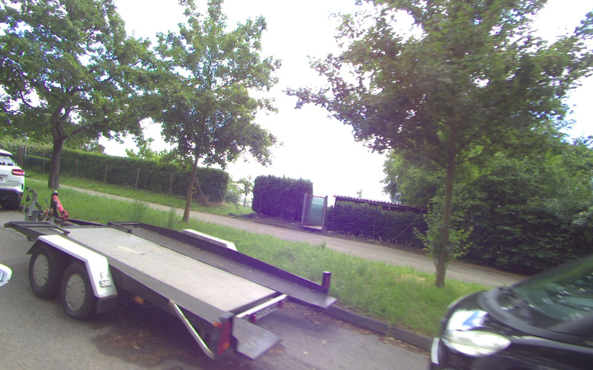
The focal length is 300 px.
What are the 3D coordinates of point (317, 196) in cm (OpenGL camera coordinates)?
(101, -16, -1580)

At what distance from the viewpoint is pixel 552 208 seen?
36.3ft

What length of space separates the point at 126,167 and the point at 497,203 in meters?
23.1

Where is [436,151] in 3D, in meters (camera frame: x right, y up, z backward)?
(2.60, 0.76, -5.73)

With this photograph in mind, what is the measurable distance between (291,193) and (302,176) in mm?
1082

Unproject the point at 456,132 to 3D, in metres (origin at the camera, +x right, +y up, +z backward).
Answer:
(2.73, 1.00, -5.23)

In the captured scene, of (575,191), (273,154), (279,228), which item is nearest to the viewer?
(273,154)

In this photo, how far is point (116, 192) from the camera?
68.6 feet

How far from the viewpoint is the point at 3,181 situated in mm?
8105

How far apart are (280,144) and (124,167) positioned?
1731 centimetres

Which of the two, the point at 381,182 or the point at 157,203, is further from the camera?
the point at 381,182

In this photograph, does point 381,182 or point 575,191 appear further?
point 381,182

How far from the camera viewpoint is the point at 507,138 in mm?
5671

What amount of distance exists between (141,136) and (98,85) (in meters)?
3.26

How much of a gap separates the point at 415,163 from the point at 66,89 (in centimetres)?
1486

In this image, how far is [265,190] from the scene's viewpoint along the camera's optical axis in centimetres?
1709

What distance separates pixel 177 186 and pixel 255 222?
7.66 meters

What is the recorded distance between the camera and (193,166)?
10240 millimetres

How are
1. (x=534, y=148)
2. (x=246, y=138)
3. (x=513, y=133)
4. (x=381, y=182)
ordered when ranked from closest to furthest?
(x=534, y=148) → (x=513, y=133) → (x=246, y=138) → (x=381, y=182)

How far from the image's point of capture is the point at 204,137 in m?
8.76

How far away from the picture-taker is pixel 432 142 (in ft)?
18.0

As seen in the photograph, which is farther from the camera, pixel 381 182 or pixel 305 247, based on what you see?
pixel 381 182

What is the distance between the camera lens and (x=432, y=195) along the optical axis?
46.9 feet
